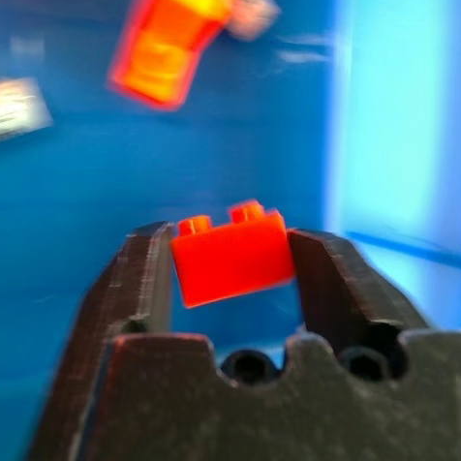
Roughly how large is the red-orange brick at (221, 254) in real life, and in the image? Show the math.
Actual span: about 3.3 cm
Edges: (175, 266), (287, 238)
Span in pixels = sqrt((287 - 175)^2 + (266 - 238)^2) = 115 px
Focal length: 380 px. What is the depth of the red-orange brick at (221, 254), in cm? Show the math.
Distance = focal length * actual span / span in pixels = 380 * 3.3 / 115 = 10.9 cm
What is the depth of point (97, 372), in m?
0.064
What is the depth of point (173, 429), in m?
0.049
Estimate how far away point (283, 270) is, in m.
0.108
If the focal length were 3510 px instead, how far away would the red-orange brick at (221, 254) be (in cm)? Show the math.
Distance = focal length * actual span / span in pixels = 3510 * 3.3 / 115 = 100.7 cm
